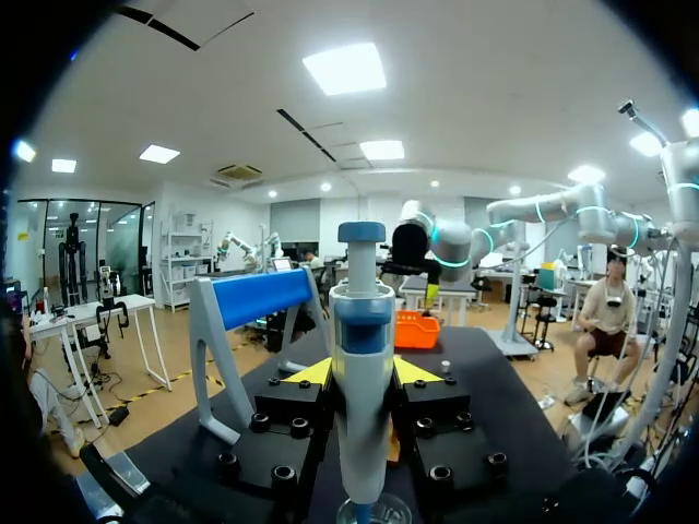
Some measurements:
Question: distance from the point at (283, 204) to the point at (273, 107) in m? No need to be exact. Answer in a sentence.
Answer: The segment joining the point at (283, 204) and the point at (273, 107) has a length of 4.5 m.

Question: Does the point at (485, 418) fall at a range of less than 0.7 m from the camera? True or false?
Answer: true

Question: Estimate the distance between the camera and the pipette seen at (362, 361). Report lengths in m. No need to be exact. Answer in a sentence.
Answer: The camera sees the pipette seen at (362, 361) at a depth of 0.1 m.

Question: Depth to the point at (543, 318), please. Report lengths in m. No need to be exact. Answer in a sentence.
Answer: The photo places the point at (543, 318) at a depth of 2.1 m.

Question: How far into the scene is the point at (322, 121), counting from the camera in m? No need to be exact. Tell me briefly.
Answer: The camera depth at the point at (322, 121) is 2.3 m.

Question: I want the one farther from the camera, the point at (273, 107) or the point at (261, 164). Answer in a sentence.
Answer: Of the two, the point at (273, 107) and the point at (261, 164), the farther is the point at (261, 164).

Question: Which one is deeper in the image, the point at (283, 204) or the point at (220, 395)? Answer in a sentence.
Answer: Between the point at (220, 395) and the point at (283, 204), the greater distance from the camera belongs to the point at (283, 204).

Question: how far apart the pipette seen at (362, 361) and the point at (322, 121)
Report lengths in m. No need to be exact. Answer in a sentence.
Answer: A string stretched from the pipette seen at (362, 361) to the point at (322, 121) would measure 2.9 m.

